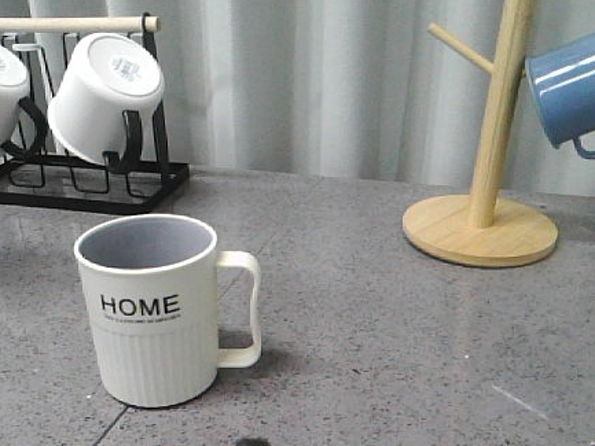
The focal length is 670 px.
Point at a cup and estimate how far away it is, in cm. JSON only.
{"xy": [155, 243], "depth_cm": 42.6}
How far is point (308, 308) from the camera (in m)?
0.510
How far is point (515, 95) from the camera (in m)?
0.537
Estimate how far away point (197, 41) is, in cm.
76.5
